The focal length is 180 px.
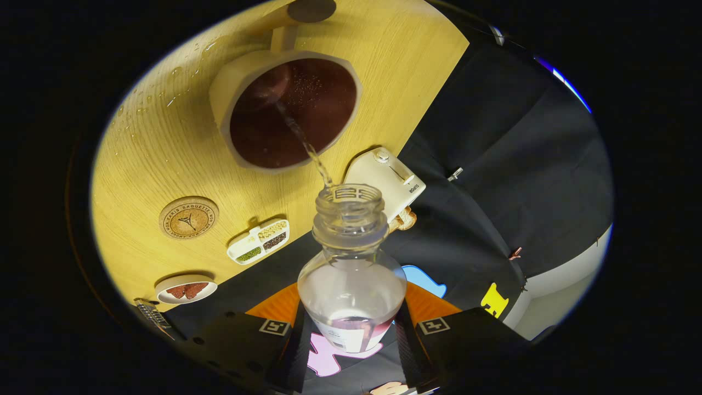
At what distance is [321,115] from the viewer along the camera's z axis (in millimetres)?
113

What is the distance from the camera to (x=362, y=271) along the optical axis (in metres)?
0.086

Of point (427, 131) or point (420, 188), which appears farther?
point (427, 131)

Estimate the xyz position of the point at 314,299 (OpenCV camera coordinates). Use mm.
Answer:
(-22, 59, 84)

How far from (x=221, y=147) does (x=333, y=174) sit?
0.284m

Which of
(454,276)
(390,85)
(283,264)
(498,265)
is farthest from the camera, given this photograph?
(498,265)

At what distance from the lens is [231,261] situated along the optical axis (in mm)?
346

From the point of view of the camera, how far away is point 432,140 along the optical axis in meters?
0.977

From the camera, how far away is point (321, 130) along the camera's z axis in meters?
0.114

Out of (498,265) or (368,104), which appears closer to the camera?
(368,104)

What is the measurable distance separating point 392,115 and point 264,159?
1.250ft

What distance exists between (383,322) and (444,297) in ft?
2.637

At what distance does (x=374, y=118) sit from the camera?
326 millimetres

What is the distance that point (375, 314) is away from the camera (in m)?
0.077

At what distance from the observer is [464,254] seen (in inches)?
31.08

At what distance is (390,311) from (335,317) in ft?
0.099

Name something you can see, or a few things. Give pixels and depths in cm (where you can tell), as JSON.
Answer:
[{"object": "white toaster", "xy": [386, 178], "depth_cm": 37.6}, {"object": "clear plastic bottle", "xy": [351, 274]}, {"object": "wooden table", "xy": [164, 153]}, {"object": "white cup", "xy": [225, 93]}, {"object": "round cork coaster", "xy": [188, 218]}]

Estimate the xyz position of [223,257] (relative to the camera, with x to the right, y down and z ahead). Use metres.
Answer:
(-0.289, 0.133, 0.301)
